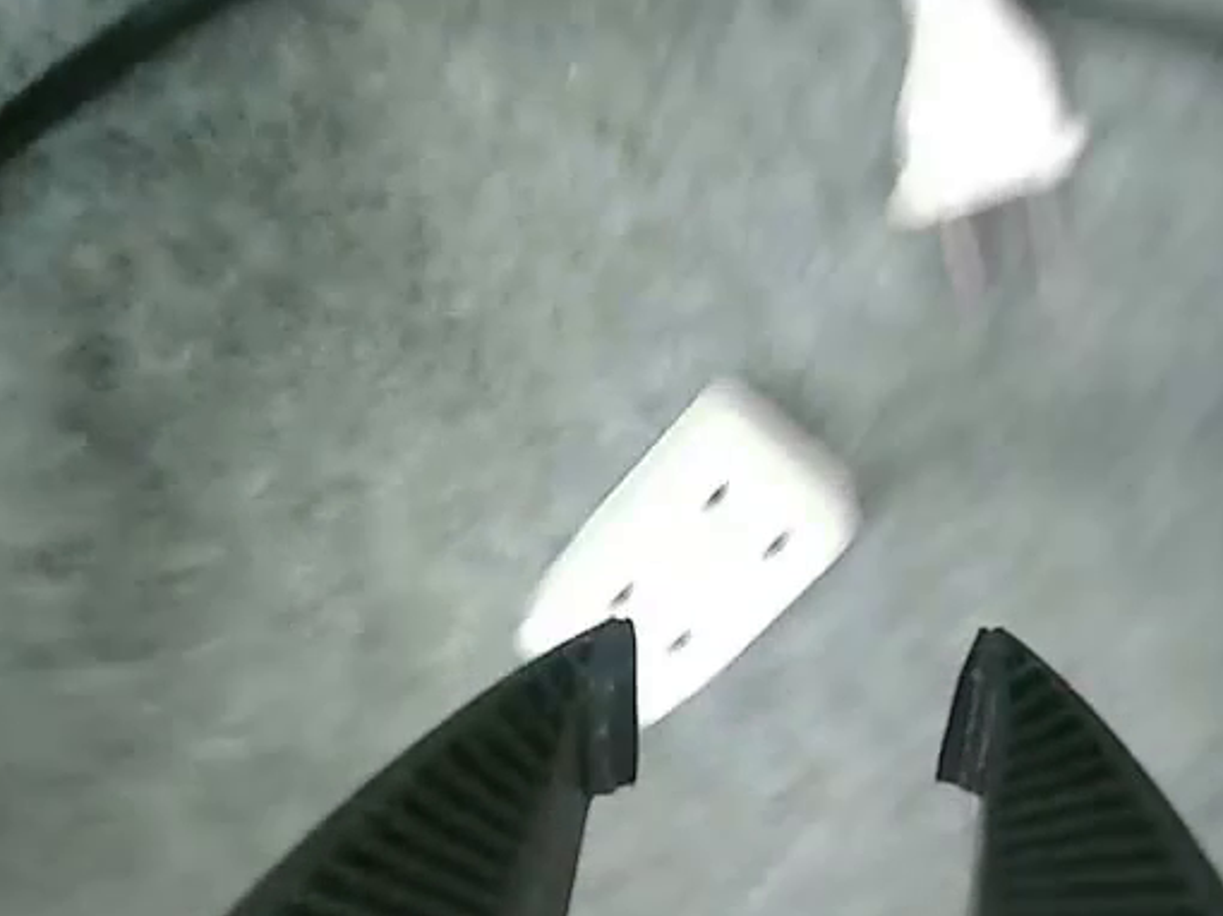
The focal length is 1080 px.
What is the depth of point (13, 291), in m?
0.166
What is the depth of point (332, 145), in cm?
15.8
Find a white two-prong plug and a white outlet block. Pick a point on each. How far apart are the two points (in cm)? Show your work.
White two-prong plug: at (981, 116), depth ≈ 15.2 cm
White outlet block: at (694, 535), depth ≈ 16.7 cm
Offset across the image ≈ 7.2 cm
Depth offset = 16.7 − 15.2 = 1.5 cm
Total distance = √(offset across the image² + depth offset²) = √(7.2² + 1.5²) = 7.4 cm
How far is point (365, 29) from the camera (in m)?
0.152
